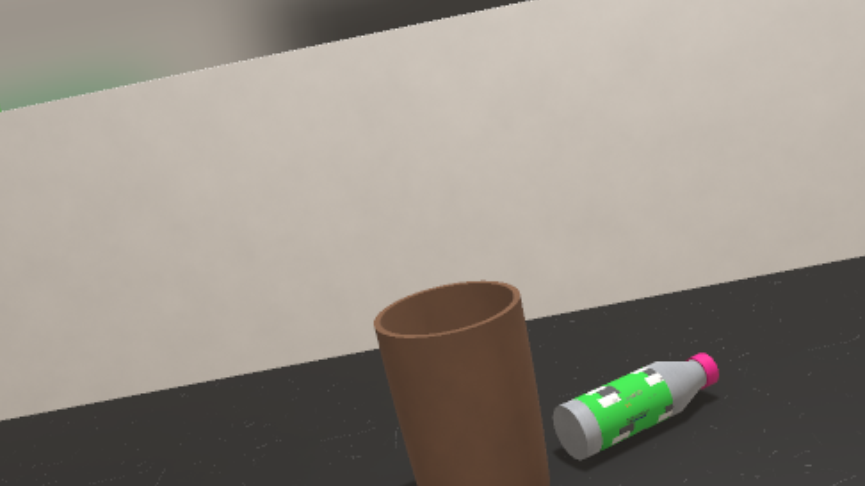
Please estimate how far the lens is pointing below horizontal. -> 15 deg
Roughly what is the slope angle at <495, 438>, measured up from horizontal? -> 88 deg
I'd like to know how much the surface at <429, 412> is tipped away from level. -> 89 deg
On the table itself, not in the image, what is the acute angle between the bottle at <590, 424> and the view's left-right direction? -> 27 deg
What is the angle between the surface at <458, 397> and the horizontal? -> 89 deg
